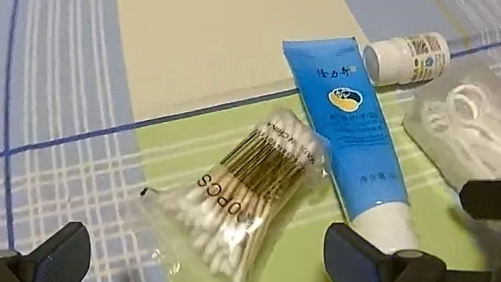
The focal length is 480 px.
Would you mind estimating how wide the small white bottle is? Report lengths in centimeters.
2.6
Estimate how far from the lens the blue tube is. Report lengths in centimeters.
21.9
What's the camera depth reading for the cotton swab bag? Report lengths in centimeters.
19.6
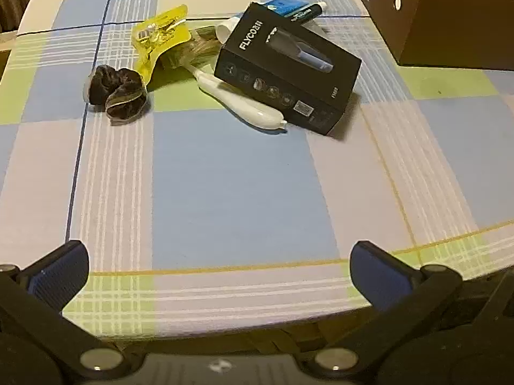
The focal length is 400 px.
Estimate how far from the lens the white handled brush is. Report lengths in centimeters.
38.4
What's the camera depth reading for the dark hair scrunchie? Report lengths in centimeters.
36.7
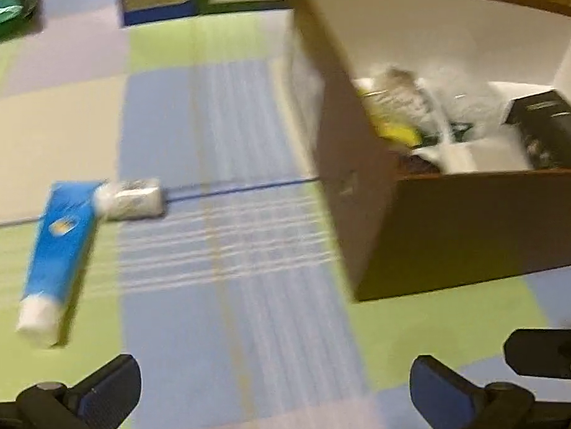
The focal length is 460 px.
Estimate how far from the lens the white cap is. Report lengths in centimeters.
25.3
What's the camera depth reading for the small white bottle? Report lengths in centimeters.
31.5
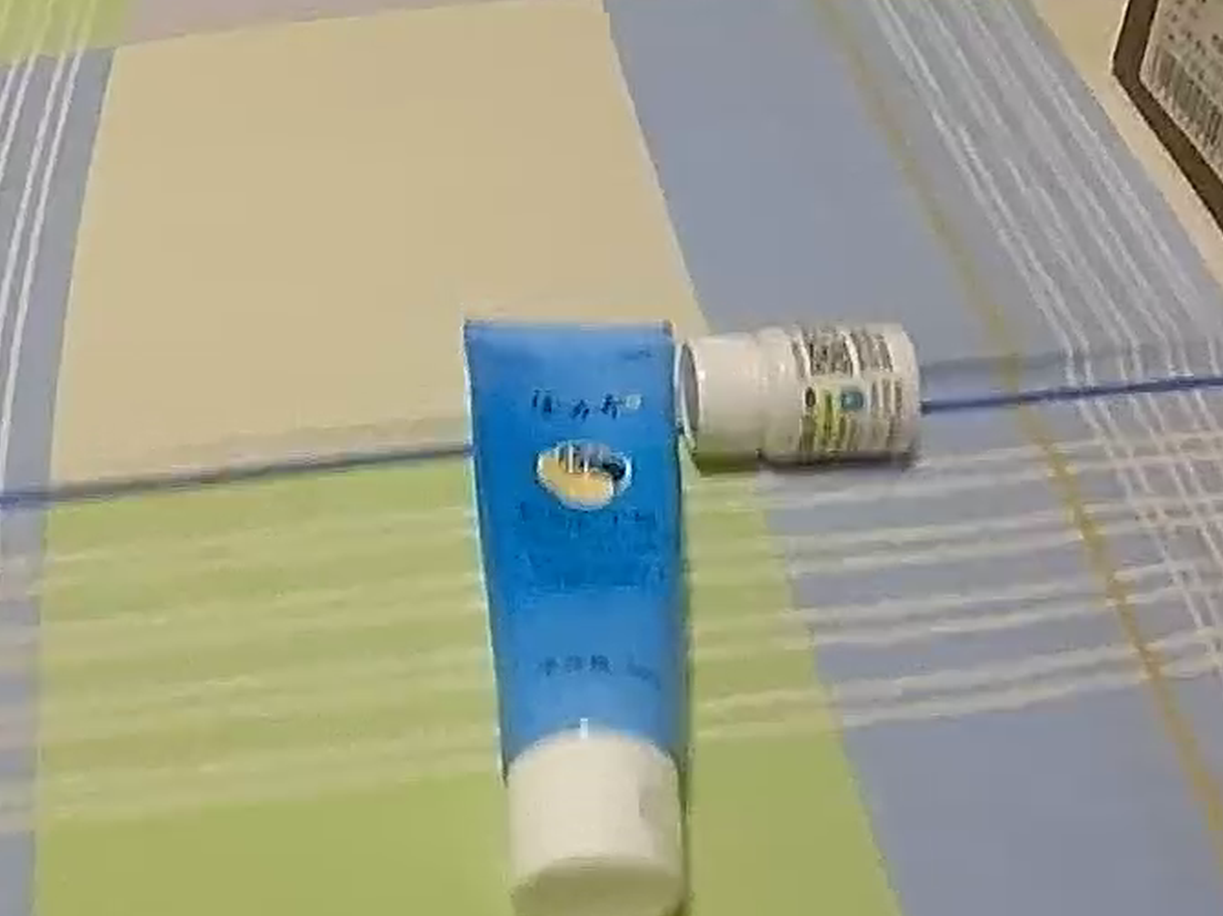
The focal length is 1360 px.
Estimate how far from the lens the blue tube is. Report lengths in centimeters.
22.9
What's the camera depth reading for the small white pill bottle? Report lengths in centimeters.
25.9
